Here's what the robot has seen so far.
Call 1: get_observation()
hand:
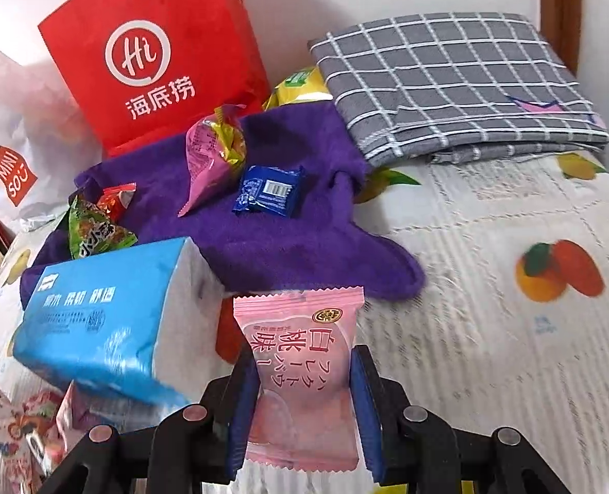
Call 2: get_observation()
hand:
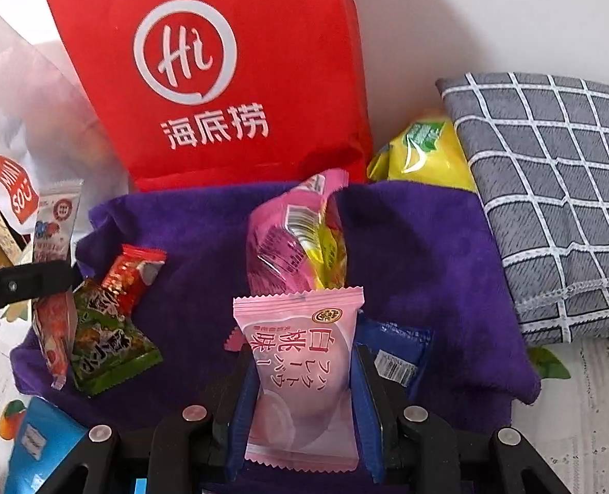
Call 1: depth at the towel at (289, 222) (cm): 24.7
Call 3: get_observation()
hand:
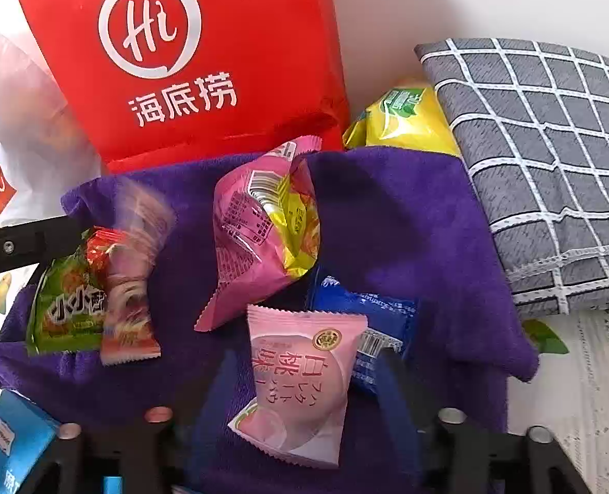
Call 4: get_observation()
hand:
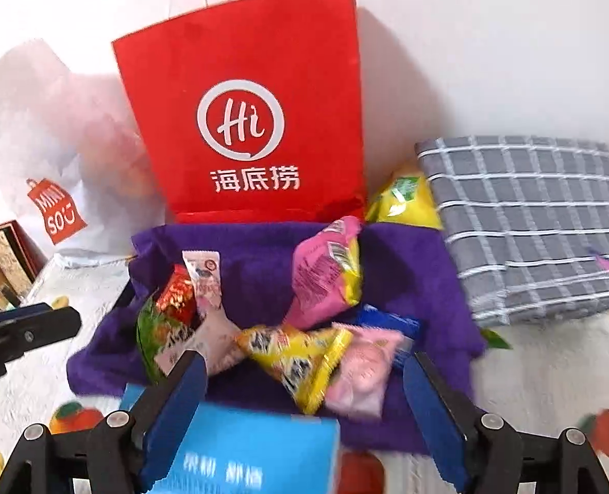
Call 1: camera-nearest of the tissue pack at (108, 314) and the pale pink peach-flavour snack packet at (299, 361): pale pink peach-flavour snack packet
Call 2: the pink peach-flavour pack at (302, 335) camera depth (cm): 11.4
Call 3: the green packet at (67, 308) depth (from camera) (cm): 16.0
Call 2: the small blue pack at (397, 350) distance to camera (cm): 15.1
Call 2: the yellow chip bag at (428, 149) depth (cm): 22.7
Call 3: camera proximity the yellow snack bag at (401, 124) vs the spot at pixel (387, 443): spot at pixel (387, 443)
